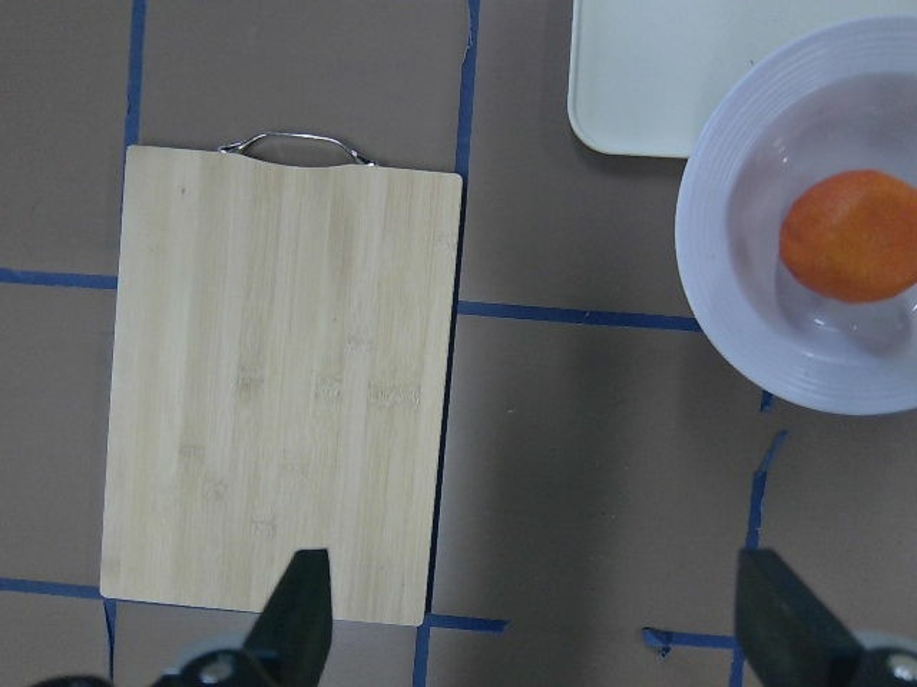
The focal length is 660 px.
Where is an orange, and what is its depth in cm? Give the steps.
Position in the image: (848, 232)
Endpoints: (848, 172), (848, 301)
Apparent size = 301 - 172 = 129 px
Physical size ≈ 7.1 cm
Distance from the camera = focal length × physical size / apparent size = 660 × 7.1 / 129 = 36.3 cm
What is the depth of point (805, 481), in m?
0.490
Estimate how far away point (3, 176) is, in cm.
48.5
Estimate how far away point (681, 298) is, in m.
0.485
